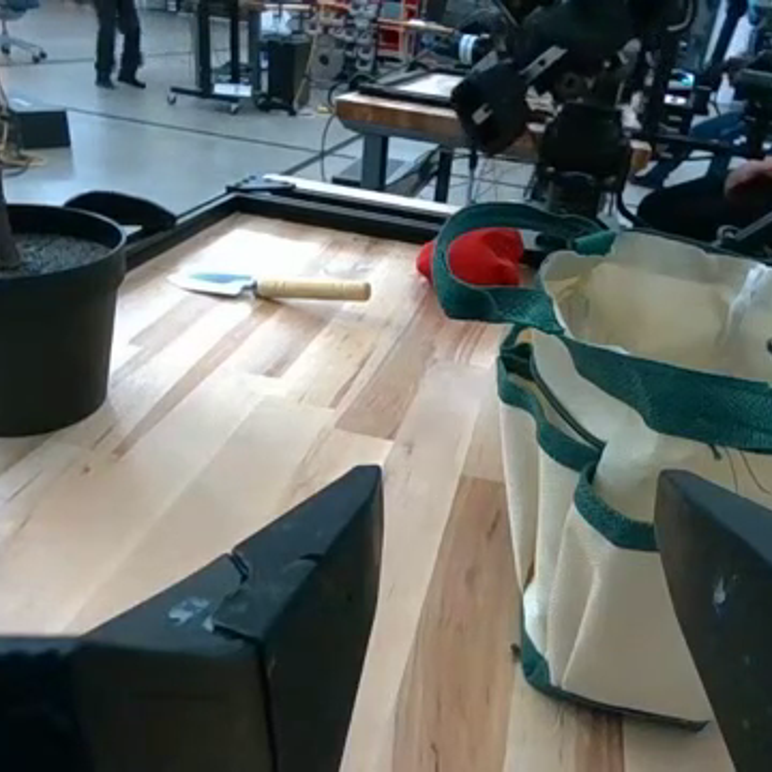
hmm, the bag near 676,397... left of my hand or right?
Right.

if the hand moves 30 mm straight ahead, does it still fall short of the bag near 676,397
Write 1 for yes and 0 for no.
1

